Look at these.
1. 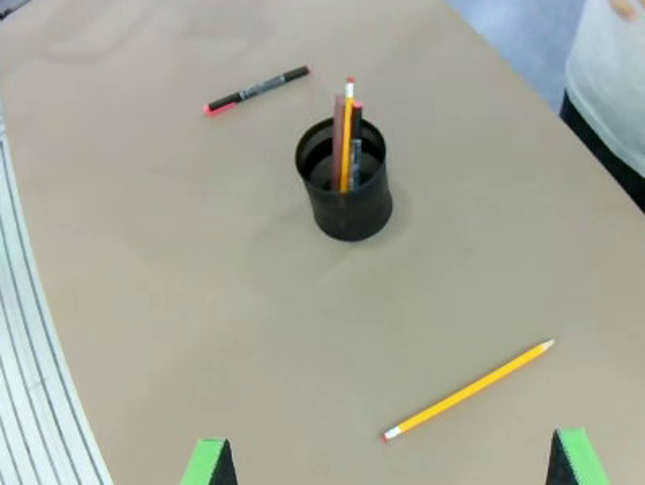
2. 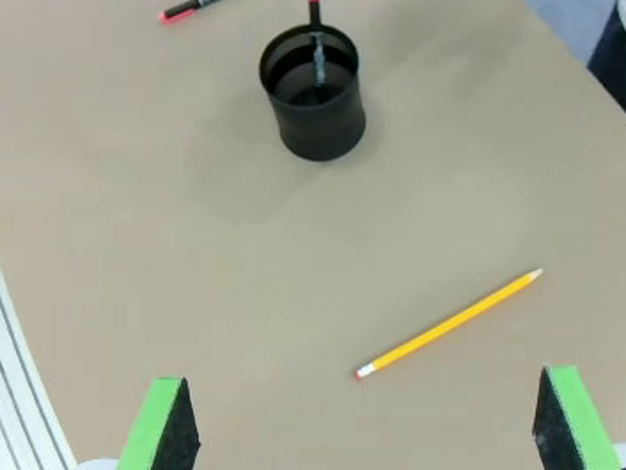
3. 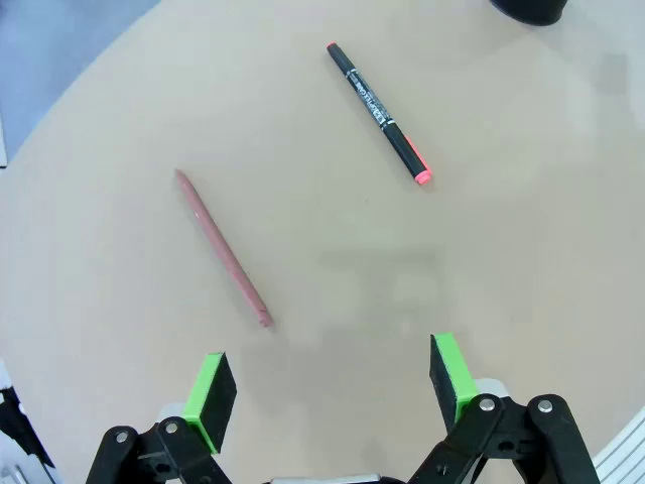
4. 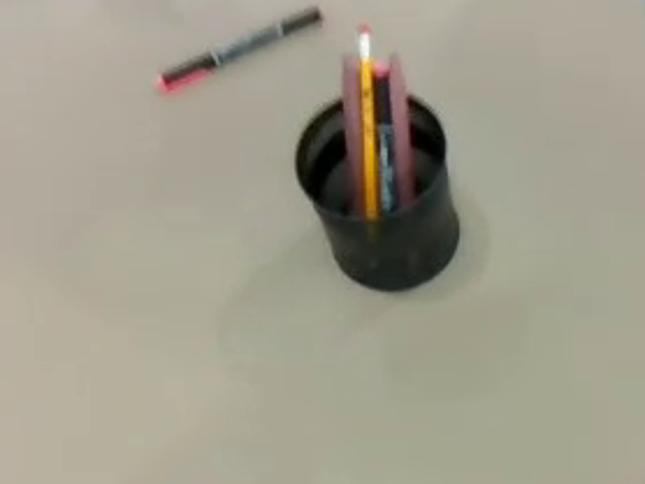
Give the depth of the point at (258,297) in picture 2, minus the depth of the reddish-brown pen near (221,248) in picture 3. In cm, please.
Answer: 29.0 cm
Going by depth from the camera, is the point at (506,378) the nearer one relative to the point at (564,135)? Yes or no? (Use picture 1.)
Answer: yes
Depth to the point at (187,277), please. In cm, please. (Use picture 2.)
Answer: approximately 56.8 cm
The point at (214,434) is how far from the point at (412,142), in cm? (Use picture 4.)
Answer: approximately 21.0 cm
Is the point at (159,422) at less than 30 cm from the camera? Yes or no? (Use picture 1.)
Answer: no
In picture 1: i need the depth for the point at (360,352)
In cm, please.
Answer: approximately 54.1 cm
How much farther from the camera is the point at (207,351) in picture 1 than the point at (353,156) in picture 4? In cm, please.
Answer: 9.5 cm
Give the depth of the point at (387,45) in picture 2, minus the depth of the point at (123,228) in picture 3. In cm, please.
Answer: 33.6 cm
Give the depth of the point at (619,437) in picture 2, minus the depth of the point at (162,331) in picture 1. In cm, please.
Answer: -11.2 cm
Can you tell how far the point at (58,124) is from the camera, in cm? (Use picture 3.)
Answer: approximately 31.6 cm
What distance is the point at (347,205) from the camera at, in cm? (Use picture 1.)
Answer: approximately 52.8 cm
